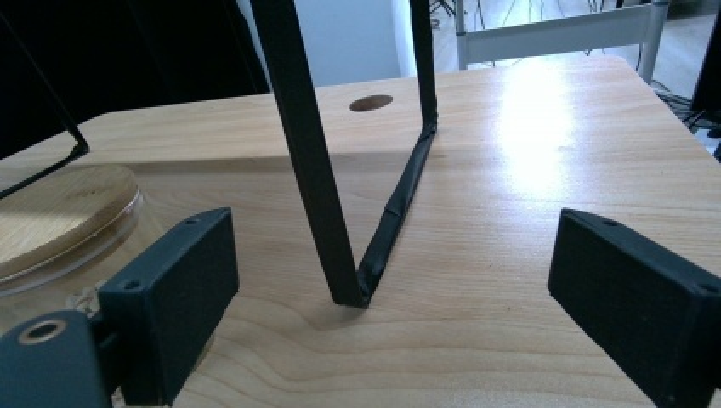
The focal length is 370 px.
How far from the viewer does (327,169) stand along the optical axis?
128mm

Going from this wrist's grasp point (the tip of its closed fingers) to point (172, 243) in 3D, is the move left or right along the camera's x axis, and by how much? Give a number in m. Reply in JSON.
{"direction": "left", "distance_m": 0.049}

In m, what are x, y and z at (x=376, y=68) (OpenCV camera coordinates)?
(0.084, -0.644, 1.750)

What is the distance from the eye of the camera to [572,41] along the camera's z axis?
62.58 inches

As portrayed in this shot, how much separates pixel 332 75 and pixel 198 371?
71.31 inches

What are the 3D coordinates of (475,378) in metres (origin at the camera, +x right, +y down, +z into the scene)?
(0.042, 0.063, 0.134)

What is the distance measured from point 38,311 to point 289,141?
0.315ft

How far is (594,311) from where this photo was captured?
0.264 ft

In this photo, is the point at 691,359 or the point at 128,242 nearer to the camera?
the point at 691,359

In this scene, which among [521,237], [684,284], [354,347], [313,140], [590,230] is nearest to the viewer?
[684,284]

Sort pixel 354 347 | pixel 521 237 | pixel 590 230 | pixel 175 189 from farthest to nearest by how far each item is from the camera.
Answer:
pixel 175 189 > pixel 521 237 > pixel 354 347 > pixel 590 230

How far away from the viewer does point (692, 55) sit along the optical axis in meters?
2.061

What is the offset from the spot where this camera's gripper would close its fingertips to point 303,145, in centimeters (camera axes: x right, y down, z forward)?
(-2.7, -2.8, 1.1)

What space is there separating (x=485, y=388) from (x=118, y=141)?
1.747ft

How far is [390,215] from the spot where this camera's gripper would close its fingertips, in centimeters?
10.9

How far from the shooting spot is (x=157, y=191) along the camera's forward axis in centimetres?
32.8

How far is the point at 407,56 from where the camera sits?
71.39 inches

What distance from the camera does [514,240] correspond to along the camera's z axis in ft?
0.616

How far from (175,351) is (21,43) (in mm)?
540

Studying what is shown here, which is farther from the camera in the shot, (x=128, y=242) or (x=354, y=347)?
(x=354, y=347)

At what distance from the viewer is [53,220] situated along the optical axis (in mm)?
122

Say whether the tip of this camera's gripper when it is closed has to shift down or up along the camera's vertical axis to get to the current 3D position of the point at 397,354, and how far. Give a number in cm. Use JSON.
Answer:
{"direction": "down", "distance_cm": 5.2}

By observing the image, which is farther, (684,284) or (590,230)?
(590,230)

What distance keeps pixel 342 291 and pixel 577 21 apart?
1848 mm

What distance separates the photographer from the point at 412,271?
7.26 inches

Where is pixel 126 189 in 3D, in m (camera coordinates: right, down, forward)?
(-0.085, -0.005, 0.134)

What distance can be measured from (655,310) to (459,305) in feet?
0.330
